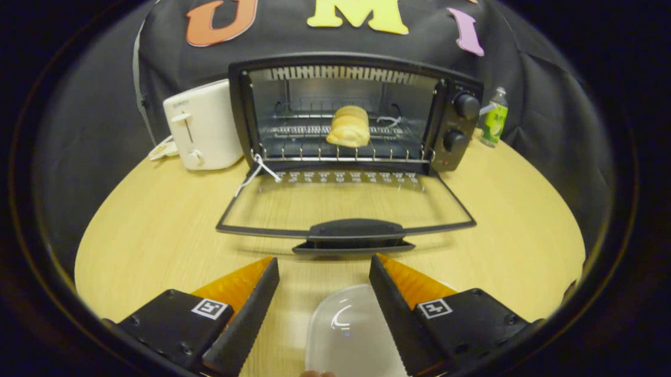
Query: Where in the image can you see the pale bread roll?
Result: [349, 126]
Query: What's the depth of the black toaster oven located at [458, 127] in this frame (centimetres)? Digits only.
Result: 22.1
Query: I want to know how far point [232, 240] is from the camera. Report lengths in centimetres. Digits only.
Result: 18.4
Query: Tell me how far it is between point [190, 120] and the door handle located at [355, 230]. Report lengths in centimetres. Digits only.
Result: 27.6
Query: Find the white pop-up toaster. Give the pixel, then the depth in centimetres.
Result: [203, 126], 22.2 centimetres
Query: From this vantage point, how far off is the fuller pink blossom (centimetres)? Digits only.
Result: no fuller pink blossom in this image
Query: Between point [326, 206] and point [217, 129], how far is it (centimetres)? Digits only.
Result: 19.8
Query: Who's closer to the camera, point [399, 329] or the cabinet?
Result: cabinet not found
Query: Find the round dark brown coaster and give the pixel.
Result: no round dark brown coaster in this image
